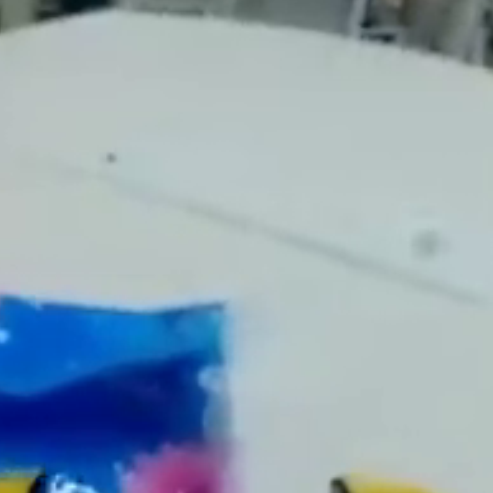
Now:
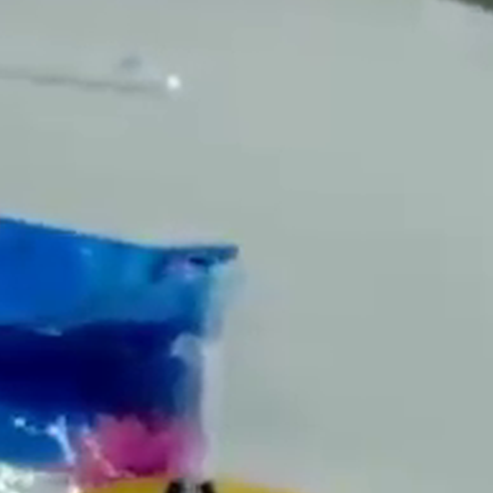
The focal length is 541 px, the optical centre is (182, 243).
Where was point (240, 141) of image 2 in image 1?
out of view
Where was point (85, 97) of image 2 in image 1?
[386, 305]
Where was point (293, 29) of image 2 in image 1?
out of view
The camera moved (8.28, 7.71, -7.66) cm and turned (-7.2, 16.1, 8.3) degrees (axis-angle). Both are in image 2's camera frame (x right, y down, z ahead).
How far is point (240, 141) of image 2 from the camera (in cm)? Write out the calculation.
Match in image 1: out of view, so can't triangulate
Depth ~ 27.8 cm
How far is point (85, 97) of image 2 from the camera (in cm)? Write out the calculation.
Match in image 1: (386, 305)
Lens distortion: too large to triangulate
Depth ~ 31.3 cm
